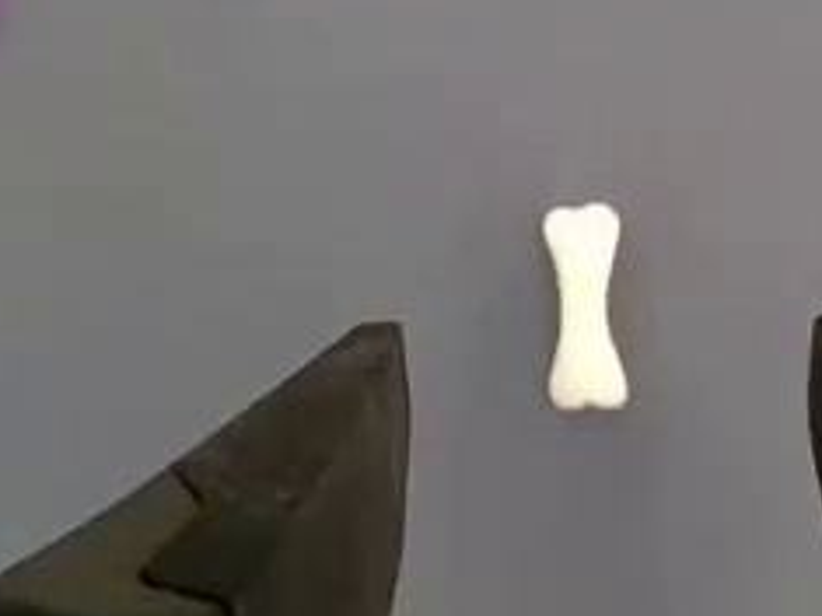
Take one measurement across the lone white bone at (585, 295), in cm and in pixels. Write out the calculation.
True span: about 2.5 cm
Edge pixels: (583, 204), (588, 411)
Span in the image = sqrt((588 - 583)^2 + (411 - 204)^2) = 207 px
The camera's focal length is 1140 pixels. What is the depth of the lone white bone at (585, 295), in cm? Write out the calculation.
Depth = focal length * true span / span in the image = 1140 * 2.5 / 207 = 13.8 cm
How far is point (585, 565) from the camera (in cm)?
13.9
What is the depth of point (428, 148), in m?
0.14
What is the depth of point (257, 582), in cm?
6.2
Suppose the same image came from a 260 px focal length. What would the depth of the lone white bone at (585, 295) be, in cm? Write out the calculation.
Depth = focal length * true span / span in the image = 260 * 2.5 / 207 = 3.1 cm
